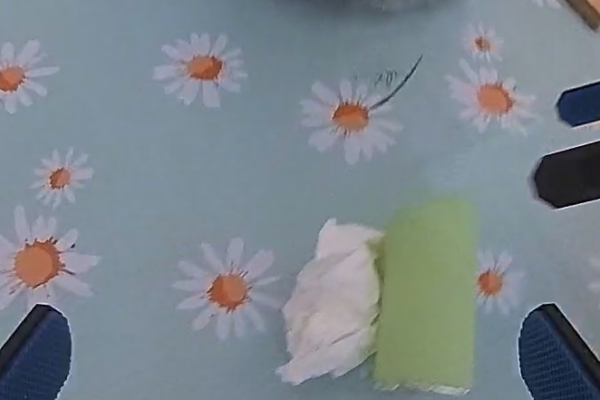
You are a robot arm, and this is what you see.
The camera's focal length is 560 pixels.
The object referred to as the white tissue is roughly 2.6 inches long.
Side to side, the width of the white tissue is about 1.5 inches.
